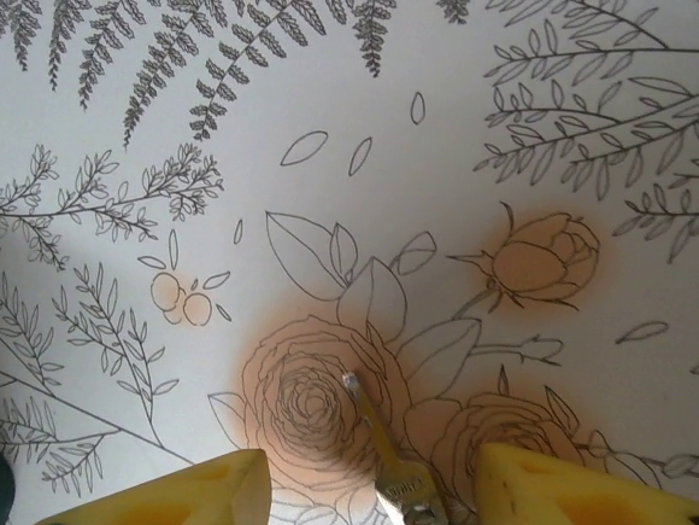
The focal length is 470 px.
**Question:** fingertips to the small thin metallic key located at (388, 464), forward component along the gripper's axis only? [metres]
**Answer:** 0.005 metres

